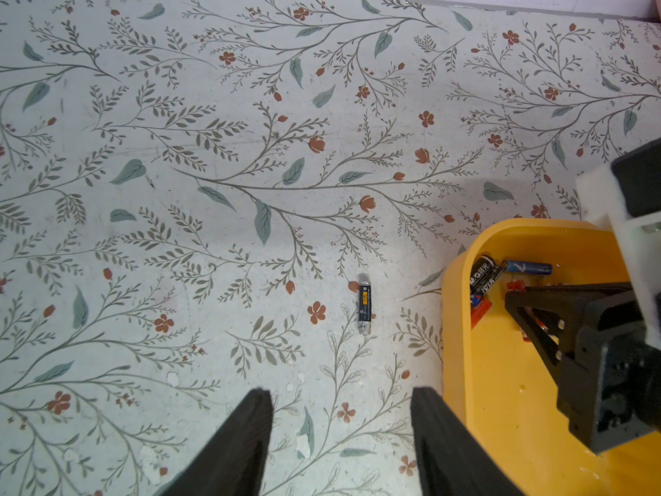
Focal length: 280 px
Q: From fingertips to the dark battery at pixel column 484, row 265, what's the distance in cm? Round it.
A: 19
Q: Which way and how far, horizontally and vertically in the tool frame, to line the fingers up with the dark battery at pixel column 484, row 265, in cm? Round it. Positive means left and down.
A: [-12, 4]
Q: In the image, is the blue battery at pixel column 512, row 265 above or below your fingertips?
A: above
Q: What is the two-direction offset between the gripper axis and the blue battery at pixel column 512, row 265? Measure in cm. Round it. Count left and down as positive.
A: [-15, 4]
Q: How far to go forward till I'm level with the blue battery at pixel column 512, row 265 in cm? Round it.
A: 15
